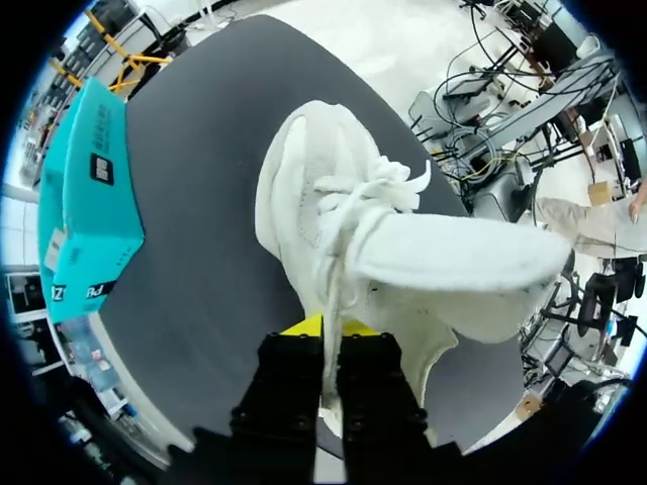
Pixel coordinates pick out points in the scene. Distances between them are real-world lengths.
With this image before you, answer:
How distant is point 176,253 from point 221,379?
0.196m

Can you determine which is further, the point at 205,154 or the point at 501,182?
the point at 501,182

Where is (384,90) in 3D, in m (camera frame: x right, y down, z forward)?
(0.326, -0.883, 1.047)

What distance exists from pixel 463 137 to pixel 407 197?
1.055m

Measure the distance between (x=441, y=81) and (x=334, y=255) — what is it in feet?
5.487

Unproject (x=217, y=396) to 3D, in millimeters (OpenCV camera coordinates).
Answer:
(-179, 255, 227)

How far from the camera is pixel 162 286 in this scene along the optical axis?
9.25 inches

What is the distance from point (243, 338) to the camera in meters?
0.235

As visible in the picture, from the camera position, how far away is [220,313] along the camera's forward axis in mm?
236

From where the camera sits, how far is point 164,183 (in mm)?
243

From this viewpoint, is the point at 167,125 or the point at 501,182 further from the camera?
the point at 501,182

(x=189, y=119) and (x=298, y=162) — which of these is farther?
(x=189, y=119)

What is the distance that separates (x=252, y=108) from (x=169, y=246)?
0.755 feet

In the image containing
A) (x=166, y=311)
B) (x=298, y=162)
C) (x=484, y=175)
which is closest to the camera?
(x=298, y=162)

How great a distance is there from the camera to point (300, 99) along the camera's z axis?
0.255m

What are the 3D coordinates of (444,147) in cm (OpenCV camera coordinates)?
(56.3, -44.0, 88.6)

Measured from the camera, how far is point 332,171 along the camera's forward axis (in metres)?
0.122

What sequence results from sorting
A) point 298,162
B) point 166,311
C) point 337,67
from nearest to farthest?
point 298,162 → point 166,311 → point 337,67

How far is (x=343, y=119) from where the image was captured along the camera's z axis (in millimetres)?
133

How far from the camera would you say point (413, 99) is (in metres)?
1.040

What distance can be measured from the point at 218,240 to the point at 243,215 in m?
0.046

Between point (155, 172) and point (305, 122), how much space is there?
0.291 metres

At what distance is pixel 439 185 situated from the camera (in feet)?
0.833
